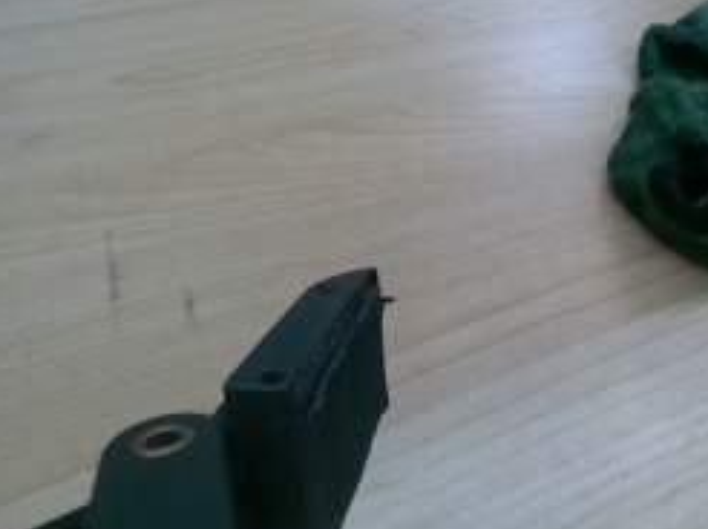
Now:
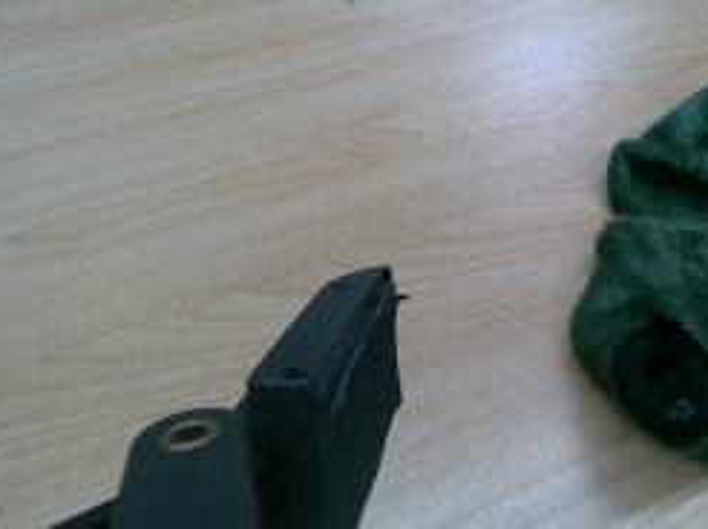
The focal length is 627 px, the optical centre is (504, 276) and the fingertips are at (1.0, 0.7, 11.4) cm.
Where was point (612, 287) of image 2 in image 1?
[645, 134]
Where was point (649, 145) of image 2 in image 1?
[676, 28]
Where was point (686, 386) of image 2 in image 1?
out of view
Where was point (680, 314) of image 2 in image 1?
[707, 137]
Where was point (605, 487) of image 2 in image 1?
[635, 288]
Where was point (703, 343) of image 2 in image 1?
out of view
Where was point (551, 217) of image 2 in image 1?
[589, 88]
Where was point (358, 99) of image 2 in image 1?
out of view
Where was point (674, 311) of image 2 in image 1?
[702, 136]
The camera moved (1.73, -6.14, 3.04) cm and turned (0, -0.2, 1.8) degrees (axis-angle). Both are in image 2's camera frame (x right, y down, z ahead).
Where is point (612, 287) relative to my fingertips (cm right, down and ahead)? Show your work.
Match in image 1: (645, 134)
Lens distortion: small
Corrected for the turn = (645, 134) rotated by (0, 0.2, -1.8) degrees = (643, 129)
Shift in y = 129 - 287 = -158 px
Pixels from centre = 129 - 276 = -147 px
Depth = (focal length · move down - pixels from centre · move ahead) / shift = (627 · (-6.14) - (-147) · 3.04) / (-158) = (-3849.78 - (-446.88)) / (-158) = -3402.9 / (-158) = 21.5 cm
Right of the camera = (x - centre x) · depth / focal length = (612 - 504) · 21.5 / 627 = 3.7 cm
Down from the camera = (y - centre y) · depth / focal length = (287 - 276) · 21.5 / 627 = 0.4 cm
Offset = (right, down, depth) - fingertips = (3.7, 0.4, 21.5) - (1.0, 0.7, 11.4) = (2.7, -0.3, 10.1) cm
Would the fingertips close on that exact spot? no
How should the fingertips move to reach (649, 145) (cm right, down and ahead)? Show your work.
Match in image 1: (676, 28)
Lens distortion: small
Corrected for the turn = (676, 28) rotated by (0, 0.2, -1.8) degrees = (670, 22)
Shift in y = 22 - 145 = -123 px
Pixels from centre = 22 - 276 = -254 px
Depth = (focal length · move down - pixels from centre · move ahead) / shift = (627 · (-6.14) - (-254) · 3.04) / (-123) = (-3849.78 - (-772.16)) / (-123) = -3077.62 / (-123) = 25.0 cm
Right of the camera = (x - centre x) · depth / focal length = (649 - 504) · 25.0 / 627 = 5.8 cm
Down from the camera = (y - centre y) · depth / focal length = (145 - 276) · 25.0 / 627 = -5.2 cm
Offset = (right, down, depth) - fingertips = (5.8, -5.2, 25.0) - (1.0, 0.7, 11.4) = (4.8, -5.9, 13.6) cm
Would the fingertips close on that exact spot? no
